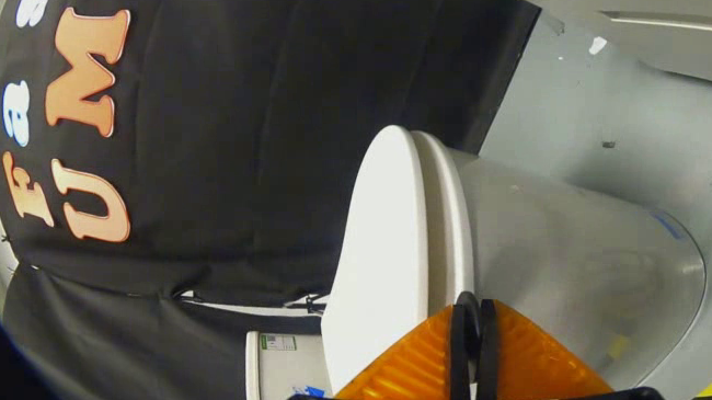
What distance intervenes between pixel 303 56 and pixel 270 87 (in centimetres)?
12.2

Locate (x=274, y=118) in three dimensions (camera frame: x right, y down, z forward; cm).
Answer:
(-22.2, -22.8, 88.4)

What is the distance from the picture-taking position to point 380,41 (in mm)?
765

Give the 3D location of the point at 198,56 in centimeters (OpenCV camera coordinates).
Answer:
(-42.6, -37.1, 74.9)

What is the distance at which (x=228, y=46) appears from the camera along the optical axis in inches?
29.30

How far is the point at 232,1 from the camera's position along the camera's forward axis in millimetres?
669

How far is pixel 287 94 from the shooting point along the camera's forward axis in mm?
842

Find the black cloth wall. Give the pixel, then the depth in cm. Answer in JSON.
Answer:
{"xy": [255, 117], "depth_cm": 87.7}

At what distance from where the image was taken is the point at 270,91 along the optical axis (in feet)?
2.730

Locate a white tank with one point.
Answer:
[285,383]

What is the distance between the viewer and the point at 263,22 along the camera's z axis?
0.713 meters

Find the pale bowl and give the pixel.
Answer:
(594, 272)

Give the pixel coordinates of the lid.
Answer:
(376, 250)

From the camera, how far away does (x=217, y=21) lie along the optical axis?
697 mm

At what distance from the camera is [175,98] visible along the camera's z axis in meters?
0.809
